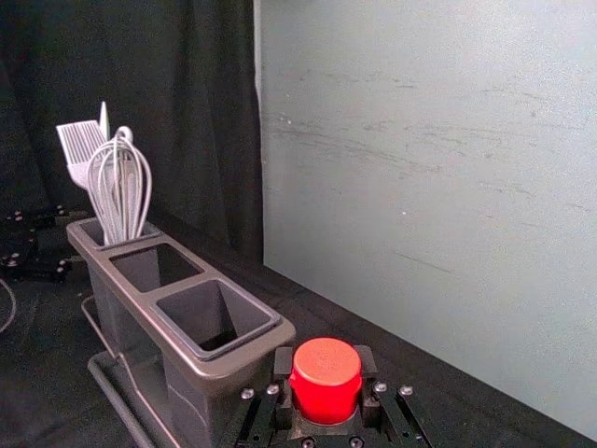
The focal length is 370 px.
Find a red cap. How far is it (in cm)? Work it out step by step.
Position in the image: (326, 380)
Opposite edges: (290, 381), (361, 381)
Apparent size = 361 - 290 = 71 px
Physical size ≈ 2.7 cm
Depth = focal length × physical size / apparent size = 370 × 2.7 / 71 = 14.1 cm
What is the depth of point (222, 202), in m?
0.98
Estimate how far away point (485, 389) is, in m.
0.37
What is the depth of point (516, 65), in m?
0.54
